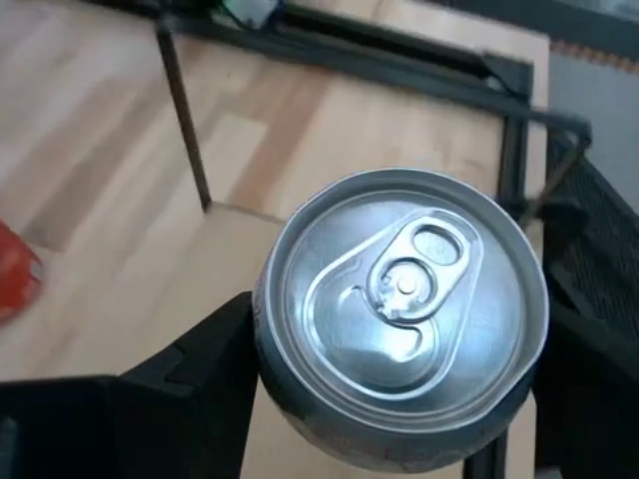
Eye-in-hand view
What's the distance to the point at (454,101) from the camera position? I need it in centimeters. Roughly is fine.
Around 45 cm.
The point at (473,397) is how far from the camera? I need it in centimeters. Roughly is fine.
Around 8 cm.
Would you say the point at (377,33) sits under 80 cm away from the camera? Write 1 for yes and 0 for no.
1
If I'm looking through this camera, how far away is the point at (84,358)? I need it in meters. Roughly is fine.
Around 0.30 m.
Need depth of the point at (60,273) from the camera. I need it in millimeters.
Around 329 mm.
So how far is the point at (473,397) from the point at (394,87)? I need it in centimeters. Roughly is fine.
Around 43 cm.
